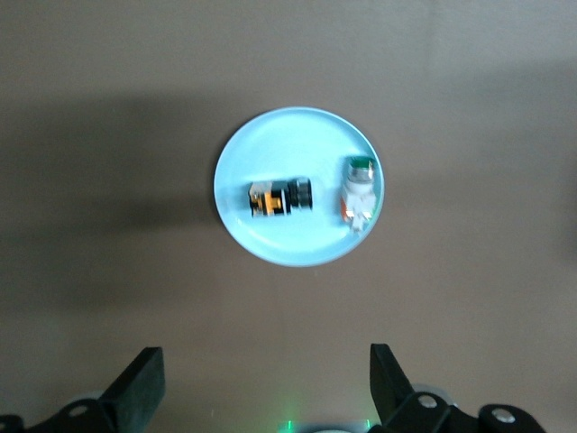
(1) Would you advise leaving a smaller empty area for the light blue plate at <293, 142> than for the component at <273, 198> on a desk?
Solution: no
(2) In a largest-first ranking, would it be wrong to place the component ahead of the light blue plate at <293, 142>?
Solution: yes
